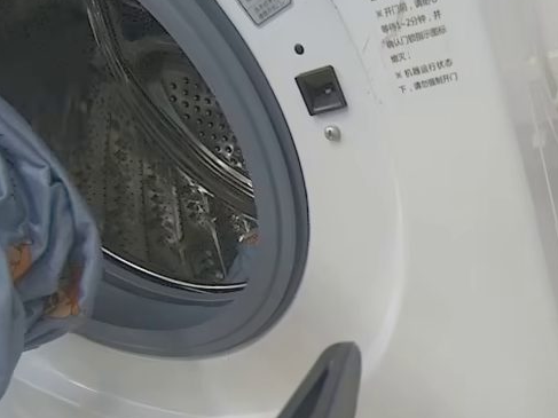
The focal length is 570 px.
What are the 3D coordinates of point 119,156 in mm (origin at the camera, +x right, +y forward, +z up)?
(-165, 696, 56)

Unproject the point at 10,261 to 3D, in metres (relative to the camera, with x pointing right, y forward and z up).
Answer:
(-0.133, 0.335, -0.028)

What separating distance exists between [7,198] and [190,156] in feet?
1.200

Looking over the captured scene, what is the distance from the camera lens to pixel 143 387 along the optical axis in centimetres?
49.3

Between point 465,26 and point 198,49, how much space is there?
13.6 cm

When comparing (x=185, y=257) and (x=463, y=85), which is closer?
(x=463, y=85)

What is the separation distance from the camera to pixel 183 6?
0.296 metres

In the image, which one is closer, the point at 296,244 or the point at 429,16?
the point at 429,16

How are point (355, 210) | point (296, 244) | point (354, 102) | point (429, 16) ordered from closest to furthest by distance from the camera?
point (429, 16)
point (354, 102)
point (355, 210)
point (296, 244)

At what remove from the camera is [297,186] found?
1.060ft

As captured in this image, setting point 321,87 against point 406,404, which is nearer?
point 321,87

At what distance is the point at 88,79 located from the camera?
0.688 meters

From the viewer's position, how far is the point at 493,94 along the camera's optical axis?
224 mm

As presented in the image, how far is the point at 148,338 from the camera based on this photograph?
0.456 meters

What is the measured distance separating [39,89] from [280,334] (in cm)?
37.5

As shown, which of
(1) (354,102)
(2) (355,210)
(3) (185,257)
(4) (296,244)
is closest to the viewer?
(1) (354,102)

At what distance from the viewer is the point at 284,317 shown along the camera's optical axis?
14.98 inches

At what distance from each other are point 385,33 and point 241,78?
89 millimetres

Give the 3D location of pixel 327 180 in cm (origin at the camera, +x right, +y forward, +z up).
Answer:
(2.6, 30.7, 1.6)

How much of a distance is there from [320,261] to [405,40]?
0.490 feet

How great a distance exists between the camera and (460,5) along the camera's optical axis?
0.215 meters

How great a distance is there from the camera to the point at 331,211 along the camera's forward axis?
0.316m

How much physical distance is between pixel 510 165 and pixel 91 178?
509 millimetres
